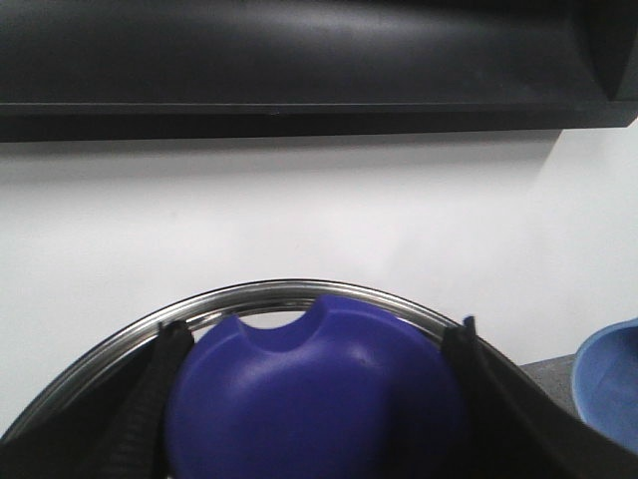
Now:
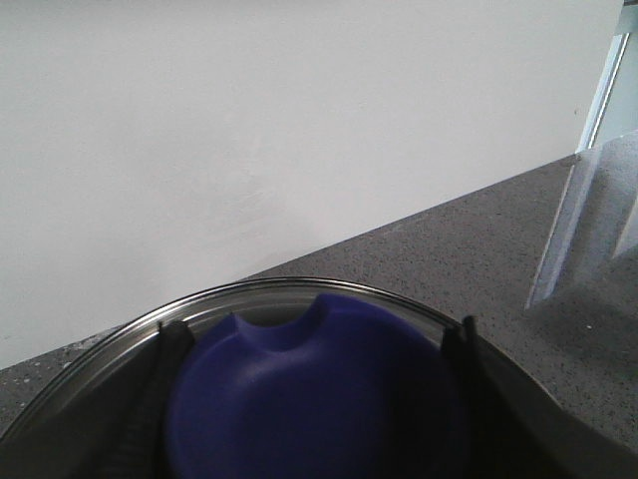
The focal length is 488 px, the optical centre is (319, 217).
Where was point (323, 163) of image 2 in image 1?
[494, 303]
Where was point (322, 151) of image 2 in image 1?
[495, 294]
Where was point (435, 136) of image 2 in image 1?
[591, 291]
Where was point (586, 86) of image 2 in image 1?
out of view
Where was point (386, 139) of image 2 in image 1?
[548, 290]
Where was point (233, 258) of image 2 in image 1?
hidden
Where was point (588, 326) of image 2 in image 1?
out of view
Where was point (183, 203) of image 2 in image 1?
hidden
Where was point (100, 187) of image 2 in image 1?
hidden
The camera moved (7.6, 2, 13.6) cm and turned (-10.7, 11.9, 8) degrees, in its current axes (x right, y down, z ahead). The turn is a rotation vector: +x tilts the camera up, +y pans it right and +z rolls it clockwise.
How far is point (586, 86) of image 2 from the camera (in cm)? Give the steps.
Same point in image 1: out of view, so can't triangulate
Estimated depth: about 60.9 cm
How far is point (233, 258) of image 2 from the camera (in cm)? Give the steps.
Same point in image 1: hidden, so can't triangulate
Estimated depth: about 43.7 cm
